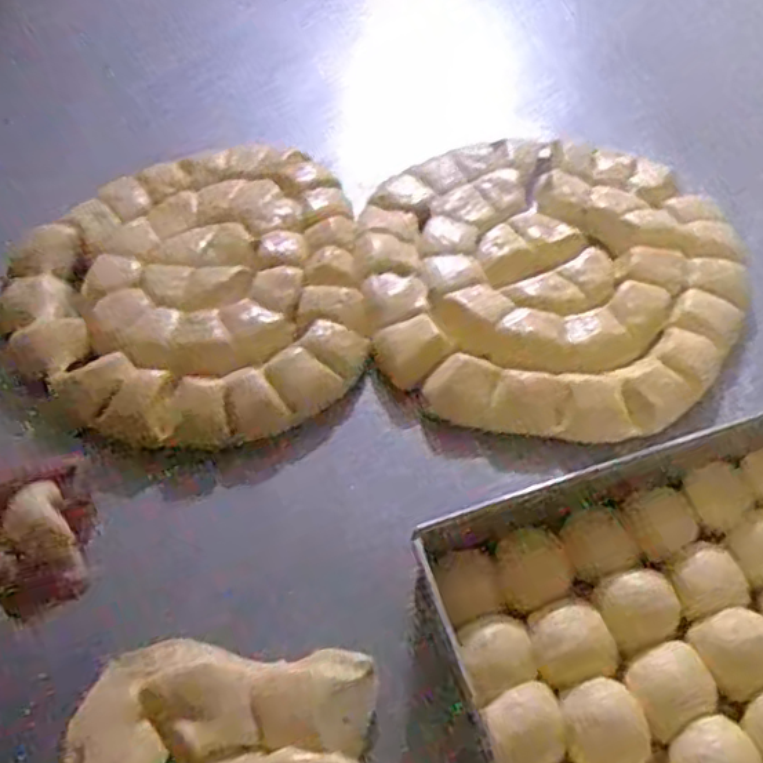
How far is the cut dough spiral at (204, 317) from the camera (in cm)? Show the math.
Endpoints: (0, 317), (368, 317)
Actual size ≈ 28.6 cm
Size in pixels = 368 - 0 = 368 px
Focal length ≈ 800 px
Distance = focal length × actual size / size in pixels = 800 × 28.6 / 368 = 62.2 cm
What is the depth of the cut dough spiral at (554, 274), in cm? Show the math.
Endpoints: (363, 291), (749, 291)
Actual size ≈ 30.3 cm
Size in pixels = 749 - 363 = 386 px
Distance = focal length × actual size / size in pixels = 800 × 30.3 / 386 = 62.8 cm
